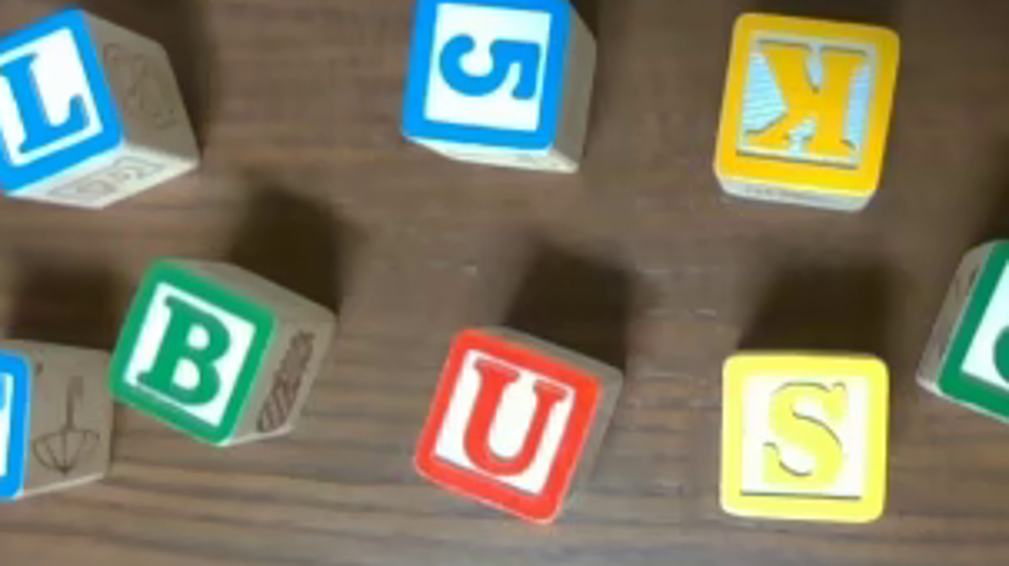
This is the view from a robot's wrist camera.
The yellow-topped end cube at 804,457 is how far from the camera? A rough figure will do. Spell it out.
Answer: Twenty centimetres
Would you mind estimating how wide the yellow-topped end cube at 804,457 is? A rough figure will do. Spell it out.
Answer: Three centimetres
